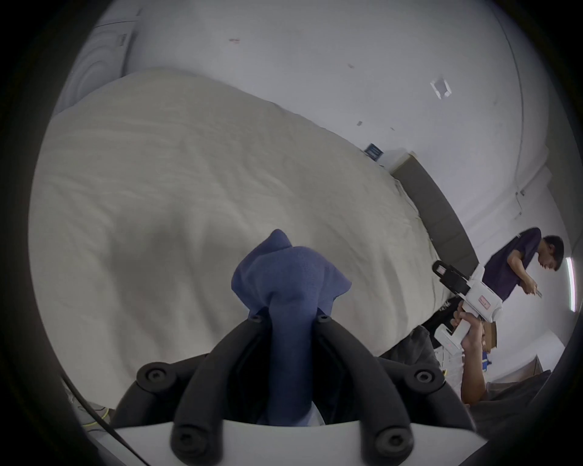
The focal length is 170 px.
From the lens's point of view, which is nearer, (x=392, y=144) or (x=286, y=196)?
(x=286, y=196)

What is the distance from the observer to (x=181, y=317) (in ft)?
0.527

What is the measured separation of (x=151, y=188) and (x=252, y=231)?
0.609ft

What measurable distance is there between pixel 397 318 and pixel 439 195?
113.3 cm

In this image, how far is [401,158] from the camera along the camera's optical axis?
4.271 ft

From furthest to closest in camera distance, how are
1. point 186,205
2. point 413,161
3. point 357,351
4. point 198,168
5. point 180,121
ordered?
point 413,161
point 180,121
point 198,168
point 186,205
point 357,351

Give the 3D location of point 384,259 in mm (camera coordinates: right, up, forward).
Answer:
(297, -83, 499)

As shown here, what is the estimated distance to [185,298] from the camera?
17.4 centimetres

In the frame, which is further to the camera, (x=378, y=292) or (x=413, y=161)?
(x=413, y=161)

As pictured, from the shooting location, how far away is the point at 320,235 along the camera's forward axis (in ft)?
1.229

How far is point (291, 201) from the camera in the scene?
0.377 m

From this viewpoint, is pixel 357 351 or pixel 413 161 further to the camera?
pixel 413 161

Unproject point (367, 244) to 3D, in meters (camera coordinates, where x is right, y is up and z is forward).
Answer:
(0.221, -0.032, 0.475)

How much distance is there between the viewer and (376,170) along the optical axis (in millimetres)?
1088

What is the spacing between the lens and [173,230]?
204 mm

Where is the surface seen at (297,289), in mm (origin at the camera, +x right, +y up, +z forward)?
(3, -34, 102)

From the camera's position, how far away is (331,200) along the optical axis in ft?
1.564

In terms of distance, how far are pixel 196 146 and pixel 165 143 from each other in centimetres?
6.8

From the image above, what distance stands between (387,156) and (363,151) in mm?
289

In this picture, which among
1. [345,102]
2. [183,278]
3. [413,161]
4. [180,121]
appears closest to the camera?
[183,278]

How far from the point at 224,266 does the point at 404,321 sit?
1.751ft

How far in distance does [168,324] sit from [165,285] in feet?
0.156

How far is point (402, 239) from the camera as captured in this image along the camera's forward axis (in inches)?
26.66
